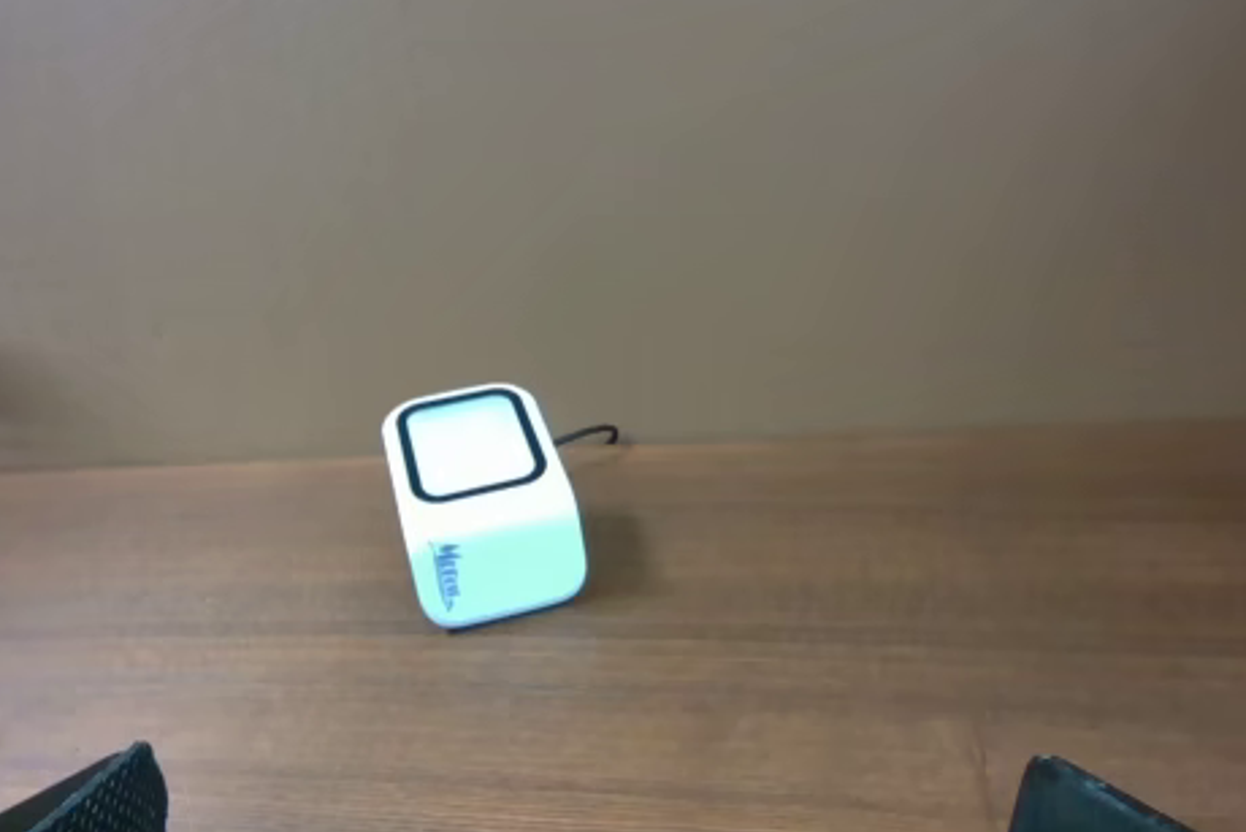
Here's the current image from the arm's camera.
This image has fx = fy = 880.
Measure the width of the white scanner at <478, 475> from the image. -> ~9cm.
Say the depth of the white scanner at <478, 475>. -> ~46cm.
